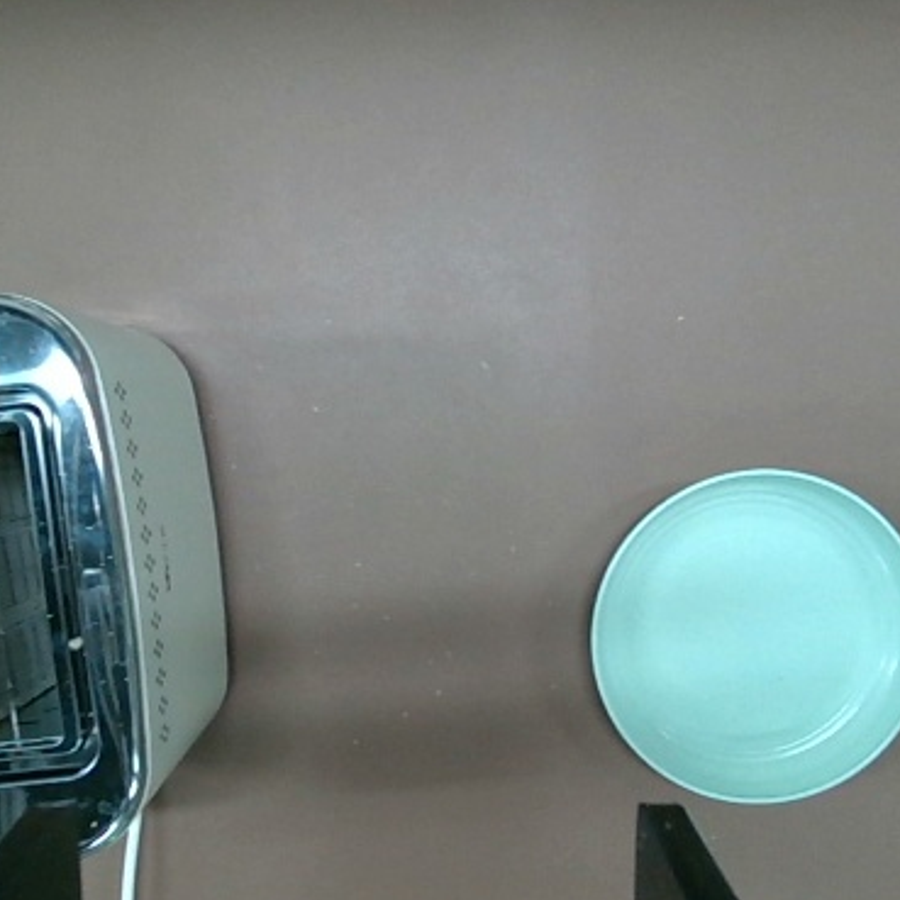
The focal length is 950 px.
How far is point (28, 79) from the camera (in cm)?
56.7
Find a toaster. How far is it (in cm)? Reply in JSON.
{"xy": [1, 579], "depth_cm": 43.7}
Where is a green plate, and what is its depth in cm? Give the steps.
Position in the image: (762, 635)
Edge pixels: (640, 757), (881, 515)
Apparent size = sqrt((881 - 640)^2 + (757 - 515)^2) = 342 px
Real size ≈ 20.0 cm
Distance from the camera = focal length * real size / apparent size = 950 * 20.0 / 342 = 55.6 cm
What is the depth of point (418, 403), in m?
0.57
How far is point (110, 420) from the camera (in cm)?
40.4
